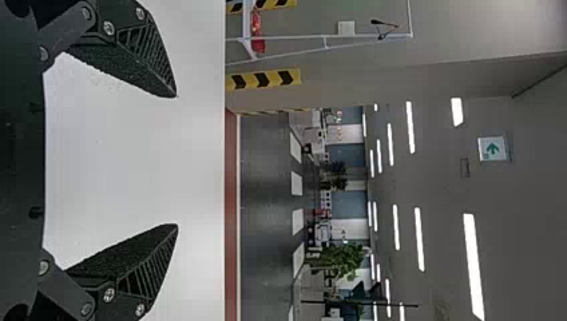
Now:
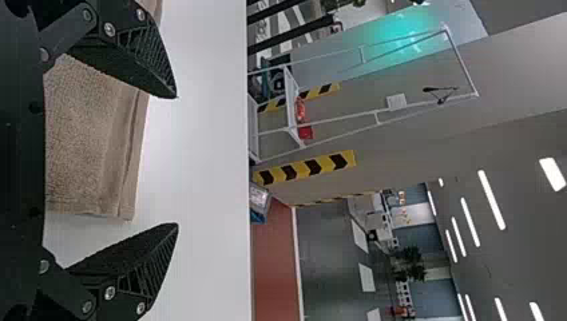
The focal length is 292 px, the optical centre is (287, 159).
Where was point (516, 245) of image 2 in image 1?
[418, 166]
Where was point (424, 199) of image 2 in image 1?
[358, 121]
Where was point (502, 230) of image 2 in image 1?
[411, 154]
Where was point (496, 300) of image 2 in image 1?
[394, 206]
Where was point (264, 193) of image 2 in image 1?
hidden
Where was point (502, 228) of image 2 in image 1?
[412, 151]
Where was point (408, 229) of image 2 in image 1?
[339, 146]
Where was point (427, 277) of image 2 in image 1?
[347, 187]
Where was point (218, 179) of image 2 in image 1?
[209, 92]
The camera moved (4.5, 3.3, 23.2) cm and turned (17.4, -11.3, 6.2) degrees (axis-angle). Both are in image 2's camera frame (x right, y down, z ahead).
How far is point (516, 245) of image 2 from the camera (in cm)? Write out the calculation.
Match in image 1: (418, 166)
Lens distortion: small
Without the rotation = (418, 166) rotated by (-17.4, 11.3, -6.2) degrees = (510, 244)
Parallax in x = 510 - 516 = -6 px, too small to triangulate
Depth by eye ~ 468.7 cm
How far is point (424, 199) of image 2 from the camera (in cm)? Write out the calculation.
Match in image 1: (358, 121)
Lens distortion: small
Without the rotation = (358, 121) rotated by (-17.4, 11.3, -6.2) degrees = (424, 200)
Parallax in y = 200 - 199 = 1 px, too small to triangulate
Depth by eye ~ 1191.8 cm
